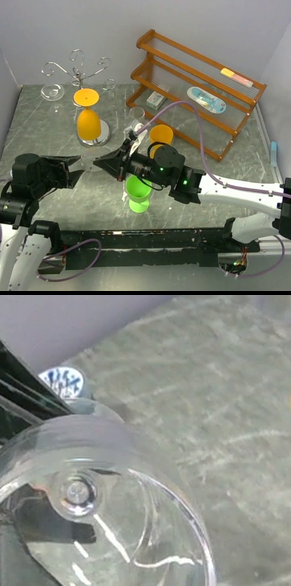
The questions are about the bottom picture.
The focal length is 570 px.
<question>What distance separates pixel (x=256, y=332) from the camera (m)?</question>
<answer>0.644</answer>
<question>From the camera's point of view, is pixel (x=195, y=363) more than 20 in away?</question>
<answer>yes</answer>
